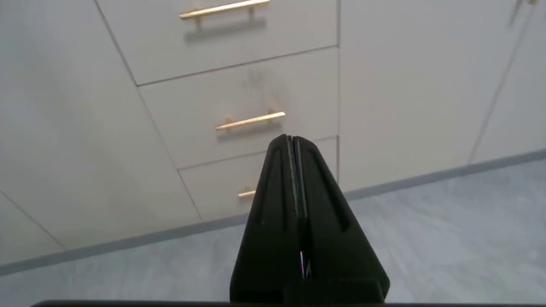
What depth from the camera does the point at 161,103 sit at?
0.54m

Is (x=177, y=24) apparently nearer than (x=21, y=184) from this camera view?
Yes

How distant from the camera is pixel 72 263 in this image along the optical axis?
0.85 metres

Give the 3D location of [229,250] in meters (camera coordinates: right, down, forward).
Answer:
(-0.126, 0.278, 0.806)

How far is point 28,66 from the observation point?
464mm

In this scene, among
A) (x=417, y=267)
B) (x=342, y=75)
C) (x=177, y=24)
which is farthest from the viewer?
(x=417, y=267)

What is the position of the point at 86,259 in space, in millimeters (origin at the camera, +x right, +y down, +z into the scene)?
(-568, 323, 855)

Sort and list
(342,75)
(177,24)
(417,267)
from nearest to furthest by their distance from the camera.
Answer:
1. (177,24)
2. (342,75)
3. (417,267)

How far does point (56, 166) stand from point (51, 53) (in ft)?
0.85

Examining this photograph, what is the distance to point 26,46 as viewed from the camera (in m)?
0.44

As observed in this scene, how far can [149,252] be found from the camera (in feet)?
2.75

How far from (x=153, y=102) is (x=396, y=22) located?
0.47m

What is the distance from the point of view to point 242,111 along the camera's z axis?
0.58 meters

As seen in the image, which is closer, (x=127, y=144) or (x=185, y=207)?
(x=127, y=144)

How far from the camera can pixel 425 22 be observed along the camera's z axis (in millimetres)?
515

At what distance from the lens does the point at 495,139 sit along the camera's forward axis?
29.01 inches

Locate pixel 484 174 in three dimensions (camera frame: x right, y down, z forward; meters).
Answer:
(0.648, 0.065, 0.870)

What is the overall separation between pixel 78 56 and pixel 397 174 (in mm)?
752

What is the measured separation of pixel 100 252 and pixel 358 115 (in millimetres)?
829

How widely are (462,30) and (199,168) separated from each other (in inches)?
23.77

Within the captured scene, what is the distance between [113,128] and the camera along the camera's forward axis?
560mm

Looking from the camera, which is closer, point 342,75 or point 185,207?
point 342,75

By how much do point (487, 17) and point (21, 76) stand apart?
0.83 m
